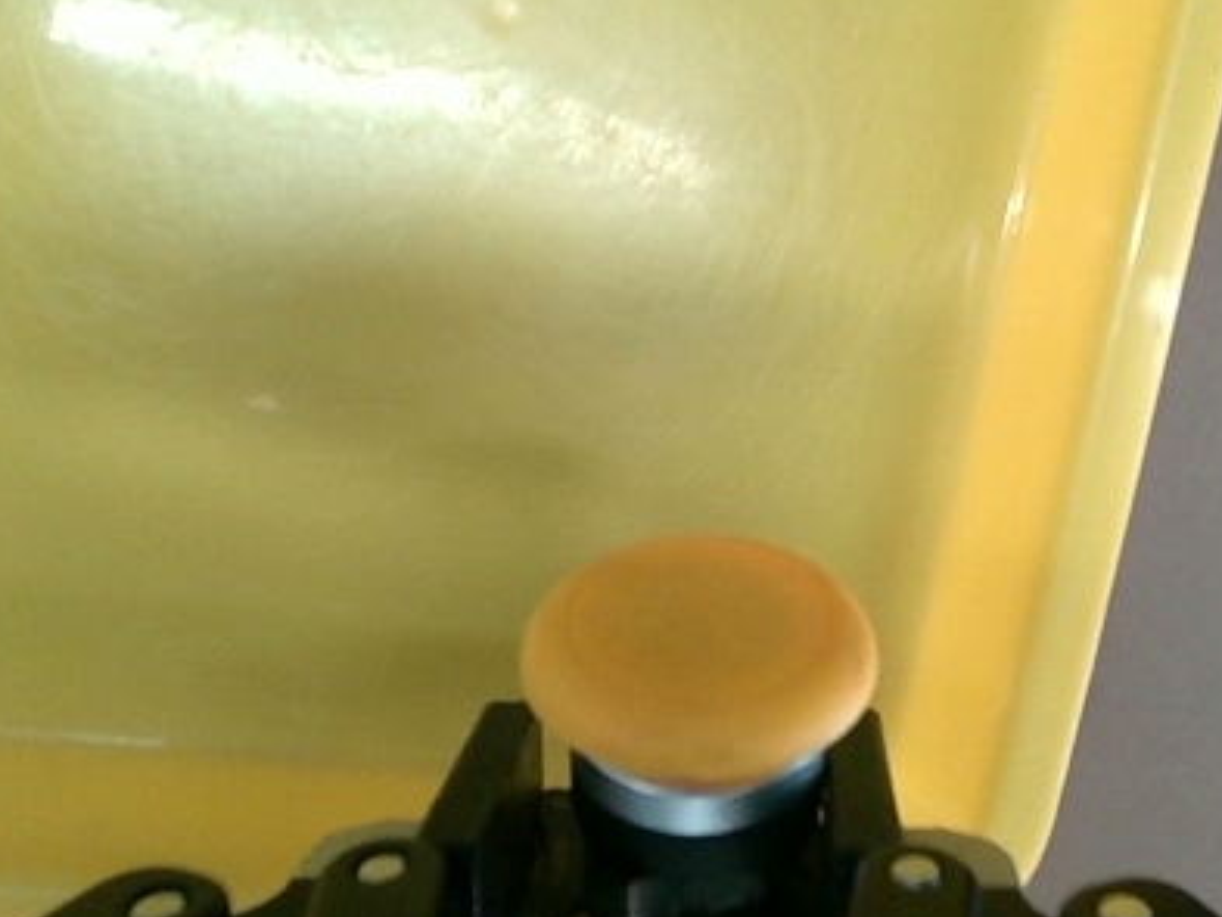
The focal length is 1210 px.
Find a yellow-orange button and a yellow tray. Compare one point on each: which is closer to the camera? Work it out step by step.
Yellow-orange button: at (701, 663), depth ≈ 13.3 cm
Yellow tray: at (443, 97), depth ≈ 21.6 cm
Compare the depths: 13.3 < 21.6
Closer: yellow-orange button
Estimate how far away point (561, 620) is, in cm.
13.9
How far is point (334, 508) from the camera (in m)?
0.22
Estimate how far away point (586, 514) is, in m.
0.23
